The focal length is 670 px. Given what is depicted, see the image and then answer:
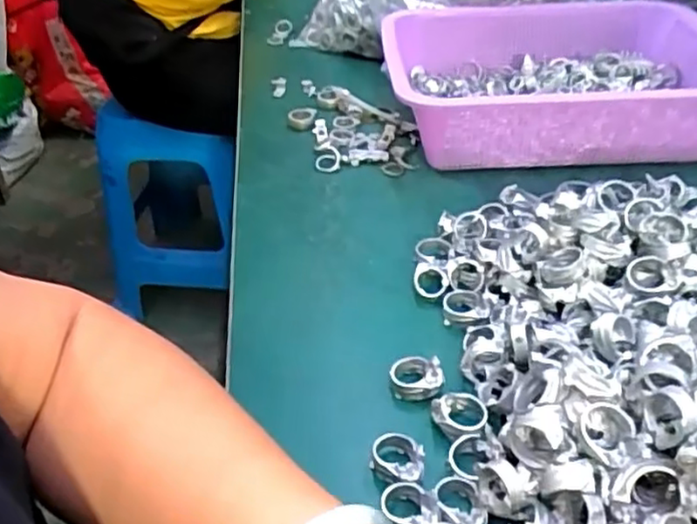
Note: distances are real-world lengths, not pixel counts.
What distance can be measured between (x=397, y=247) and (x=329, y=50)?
0.382 m

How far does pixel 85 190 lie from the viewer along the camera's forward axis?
200.3cm

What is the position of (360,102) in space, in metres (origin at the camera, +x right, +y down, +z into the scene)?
(0.012, -0.158, 0.655)

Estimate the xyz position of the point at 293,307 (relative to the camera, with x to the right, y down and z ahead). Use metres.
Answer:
(-0.036, 0.030, 0.439)

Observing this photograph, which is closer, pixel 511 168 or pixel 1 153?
pixel 511 168

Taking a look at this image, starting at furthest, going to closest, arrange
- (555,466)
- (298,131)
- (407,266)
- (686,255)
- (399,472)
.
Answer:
(298,131) > (407,266) > (686,255) > (399,472) > (555,466)

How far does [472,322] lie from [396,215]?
0.434ft

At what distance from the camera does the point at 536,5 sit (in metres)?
0.666

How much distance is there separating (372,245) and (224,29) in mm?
764

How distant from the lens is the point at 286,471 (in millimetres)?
265

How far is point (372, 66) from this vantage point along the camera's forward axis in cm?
74.6

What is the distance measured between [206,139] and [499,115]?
0.727 meters

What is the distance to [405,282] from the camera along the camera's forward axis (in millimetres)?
457

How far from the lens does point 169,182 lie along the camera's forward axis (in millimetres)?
1593

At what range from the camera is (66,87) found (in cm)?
202.1

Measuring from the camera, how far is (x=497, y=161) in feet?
1.874

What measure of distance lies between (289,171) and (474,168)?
0.525 feet

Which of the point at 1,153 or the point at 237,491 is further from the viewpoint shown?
the point at 1,153

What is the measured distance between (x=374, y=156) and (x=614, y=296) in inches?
10.28

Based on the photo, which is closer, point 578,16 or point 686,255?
point 686,255

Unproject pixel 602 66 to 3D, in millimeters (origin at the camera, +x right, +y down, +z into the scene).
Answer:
(235, -181, 614)

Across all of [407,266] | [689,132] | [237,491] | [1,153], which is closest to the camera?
[237,491]

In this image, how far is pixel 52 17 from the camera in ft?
5.993
